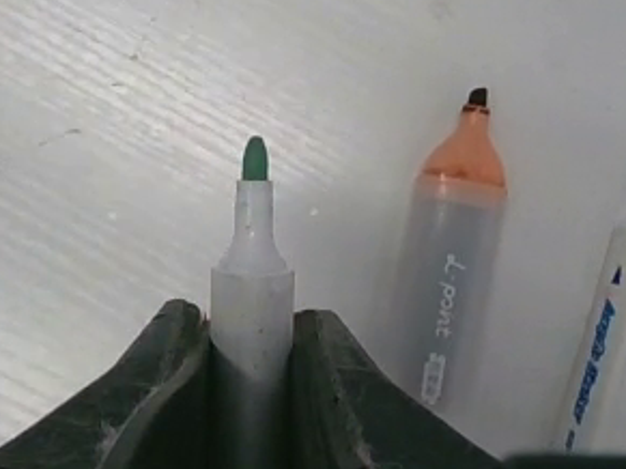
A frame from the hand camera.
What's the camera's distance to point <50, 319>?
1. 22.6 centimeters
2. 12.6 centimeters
1.
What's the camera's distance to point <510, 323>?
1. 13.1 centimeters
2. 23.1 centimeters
2.
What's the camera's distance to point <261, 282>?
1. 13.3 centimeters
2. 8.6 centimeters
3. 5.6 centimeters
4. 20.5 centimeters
1.
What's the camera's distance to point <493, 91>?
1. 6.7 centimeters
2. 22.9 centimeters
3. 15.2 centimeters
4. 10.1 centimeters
2.
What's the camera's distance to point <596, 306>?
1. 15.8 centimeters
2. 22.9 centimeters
2.
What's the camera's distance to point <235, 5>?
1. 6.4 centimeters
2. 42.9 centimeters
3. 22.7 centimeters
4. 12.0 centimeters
3.
